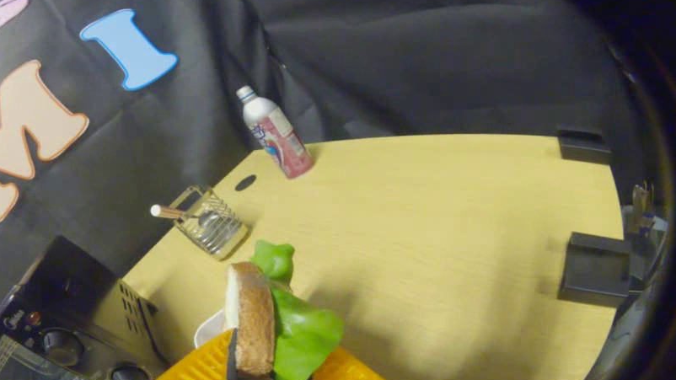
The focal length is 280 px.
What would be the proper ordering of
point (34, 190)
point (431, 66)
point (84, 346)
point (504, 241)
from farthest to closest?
point (431, 66)
point (34, 190)
point (504, 241)
point (84, 346)

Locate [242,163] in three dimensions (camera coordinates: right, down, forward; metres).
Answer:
(-0.240, -0.083, 0.673)

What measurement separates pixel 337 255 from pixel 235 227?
0.169 m

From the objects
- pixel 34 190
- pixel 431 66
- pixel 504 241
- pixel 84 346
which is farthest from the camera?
pixel 431 66

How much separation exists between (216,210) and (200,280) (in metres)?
0.117

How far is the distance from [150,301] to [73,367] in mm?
282

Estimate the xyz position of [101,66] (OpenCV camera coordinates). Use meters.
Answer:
(-0.530, -0.384, 0.421)

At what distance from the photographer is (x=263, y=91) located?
77.5 cm

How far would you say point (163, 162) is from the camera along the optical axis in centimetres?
57.3

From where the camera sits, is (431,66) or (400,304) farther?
(431,66)

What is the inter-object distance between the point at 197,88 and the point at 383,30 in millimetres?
509

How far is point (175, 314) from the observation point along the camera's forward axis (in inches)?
11.14

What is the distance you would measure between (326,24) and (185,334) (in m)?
0.825

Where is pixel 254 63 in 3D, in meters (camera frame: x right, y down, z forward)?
(-0.227, -0.458, 0.749)

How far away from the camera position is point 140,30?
475 mm

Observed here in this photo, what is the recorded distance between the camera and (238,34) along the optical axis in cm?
68.5

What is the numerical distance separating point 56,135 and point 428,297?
2.449ft

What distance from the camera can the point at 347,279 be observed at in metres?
0.242

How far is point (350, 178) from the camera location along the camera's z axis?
390 mm

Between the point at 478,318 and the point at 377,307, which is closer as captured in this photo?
the point at 478,318

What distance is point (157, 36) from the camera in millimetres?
515

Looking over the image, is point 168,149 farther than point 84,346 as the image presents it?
Yes

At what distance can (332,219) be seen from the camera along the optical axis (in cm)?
32.6
